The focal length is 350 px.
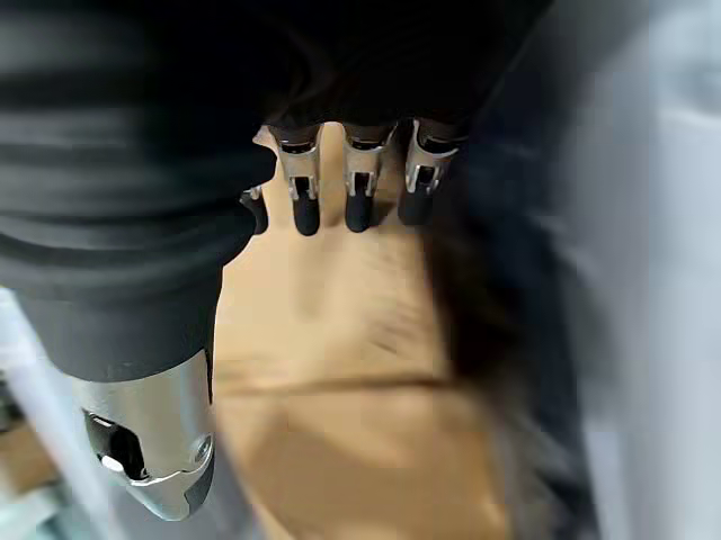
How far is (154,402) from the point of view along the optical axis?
7.2 cm

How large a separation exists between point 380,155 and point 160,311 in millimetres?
102

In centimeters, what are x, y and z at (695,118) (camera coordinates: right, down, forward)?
(11.3, -5.4, 11.2)

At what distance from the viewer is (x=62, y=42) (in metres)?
0.037

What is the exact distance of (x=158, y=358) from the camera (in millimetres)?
67

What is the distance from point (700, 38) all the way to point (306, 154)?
12.9cm

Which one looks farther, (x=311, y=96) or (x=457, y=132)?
(x=457, y=132)

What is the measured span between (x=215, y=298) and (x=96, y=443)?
0.138 ft

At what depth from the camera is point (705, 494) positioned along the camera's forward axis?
137 mm

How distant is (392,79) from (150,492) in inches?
4.28

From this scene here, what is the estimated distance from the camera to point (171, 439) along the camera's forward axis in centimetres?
8.0

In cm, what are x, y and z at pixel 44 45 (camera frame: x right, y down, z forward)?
(-3.1, -2.5, 3.7)

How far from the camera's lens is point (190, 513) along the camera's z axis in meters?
0.098

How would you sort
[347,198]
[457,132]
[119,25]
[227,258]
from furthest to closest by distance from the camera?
1. [347,198]
2. [457,132]
3. [227,258]
4. [119,25]

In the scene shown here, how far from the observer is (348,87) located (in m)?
0.071

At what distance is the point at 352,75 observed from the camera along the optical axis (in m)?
0.068

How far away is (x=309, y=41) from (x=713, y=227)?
14.2cm

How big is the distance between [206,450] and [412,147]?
114mm

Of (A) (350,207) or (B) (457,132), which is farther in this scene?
(A) (350,207)

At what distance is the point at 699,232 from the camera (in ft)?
0.392

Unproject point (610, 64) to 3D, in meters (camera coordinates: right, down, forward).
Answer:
(0.094, -0.079, 0.125)

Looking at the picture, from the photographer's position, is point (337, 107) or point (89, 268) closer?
point (89, 268)

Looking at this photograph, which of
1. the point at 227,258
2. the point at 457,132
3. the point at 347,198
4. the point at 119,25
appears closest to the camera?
the point at 119,25
